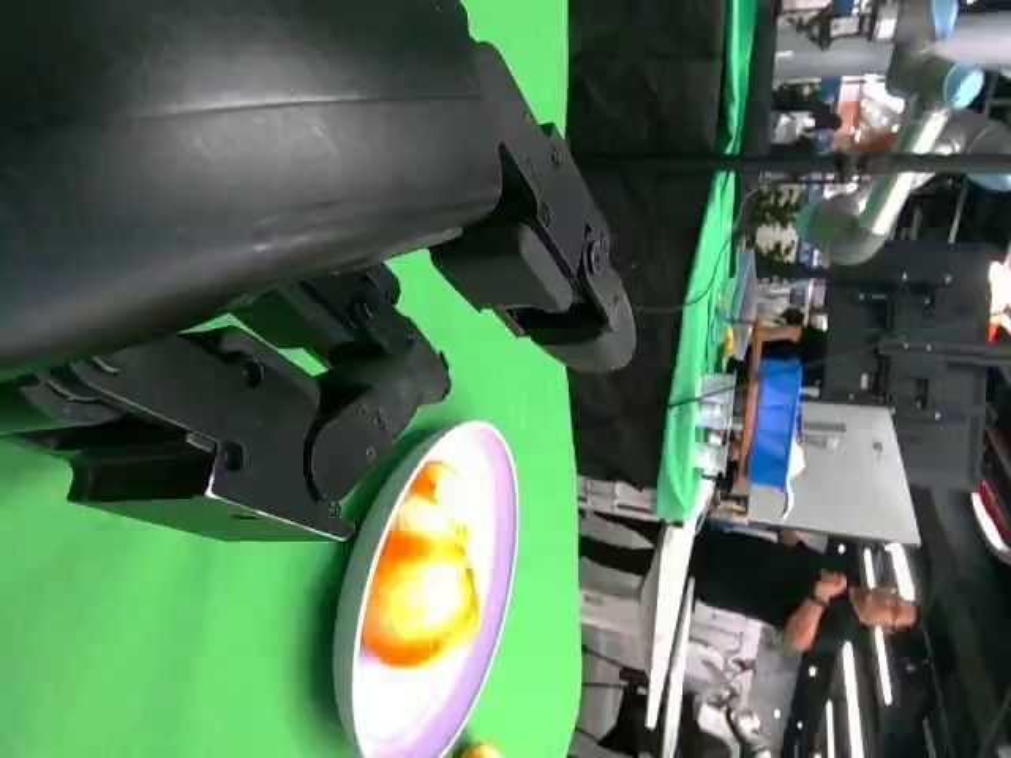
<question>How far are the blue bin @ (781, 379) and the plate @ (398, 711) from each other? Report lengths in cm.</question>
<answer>Roughly 102.8 centimetres</answer>
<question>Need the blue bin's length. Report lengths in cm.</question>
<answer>Roughly 24.8 centimetres</answer>
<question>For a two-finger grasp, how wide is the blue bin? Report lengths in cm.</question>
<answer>Roughly 7.2 centimetres</answer>
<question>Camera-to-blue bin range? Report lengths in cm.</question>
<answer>Roughly 118.3 centimetres</answer>
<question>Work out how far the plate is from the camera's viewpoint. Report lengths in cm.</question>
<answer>Roughly 35.2 centimetres</answer>
